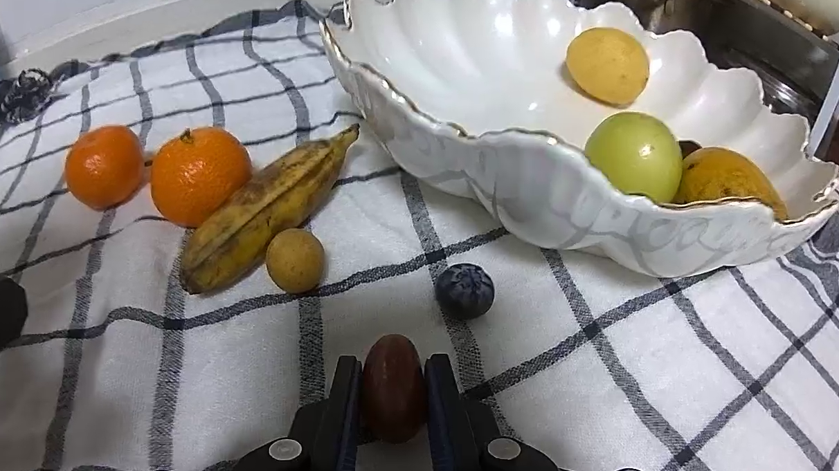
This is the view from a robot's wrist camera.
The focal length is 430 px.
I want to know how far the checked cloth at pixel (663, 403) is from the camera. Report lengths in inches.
4.9
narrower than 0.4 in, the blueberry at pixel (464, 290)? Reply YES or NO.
NO
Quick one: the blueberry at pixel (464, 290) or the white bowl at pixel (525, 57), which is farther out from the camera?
white bowl
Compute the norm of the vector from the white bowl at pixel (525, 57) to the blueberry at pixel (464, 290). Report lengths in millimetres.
229
